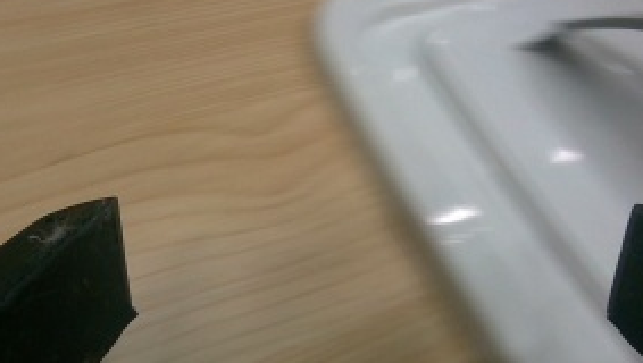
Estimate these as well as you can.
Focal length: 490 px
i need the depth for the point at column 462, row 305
14.1 cm
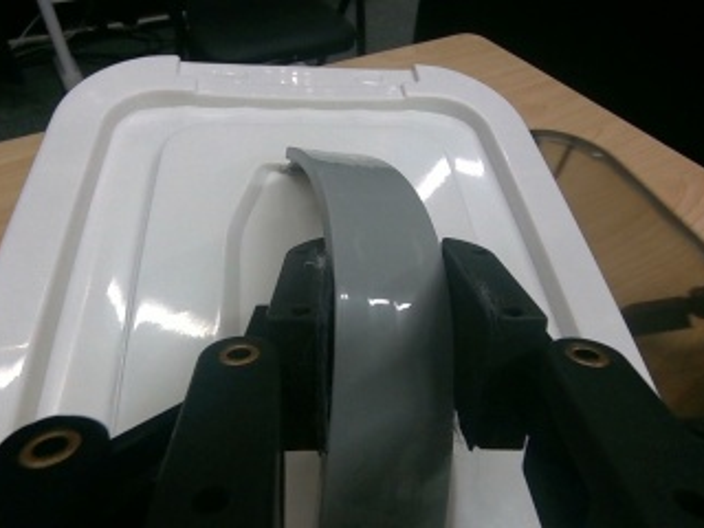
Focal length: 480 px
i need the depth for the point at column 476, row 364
8.0 cm
